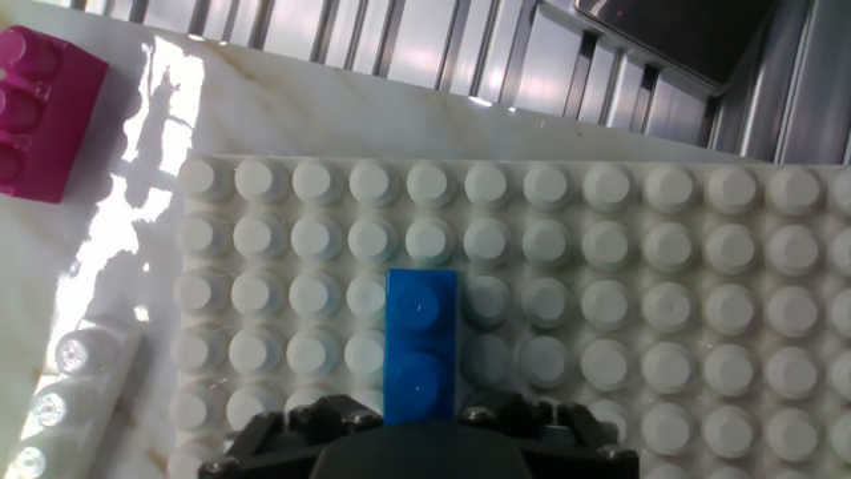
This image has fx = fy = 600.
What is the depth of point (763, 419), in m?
0.316
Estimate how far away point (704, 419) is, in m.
0.318
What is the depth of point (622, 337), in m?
0.323
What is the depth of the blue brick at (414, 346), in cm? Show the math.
Physical span ≈ 3.0 cm
Edge pixels: (386, 346), (455, 348)
Span in pixels = √((455 - 386)² + (348 - 346)²) = 69 px
Distance from the camera = focal length · physical span / span in pixels = 600 · 3.0 / 69 = 26.1 cm
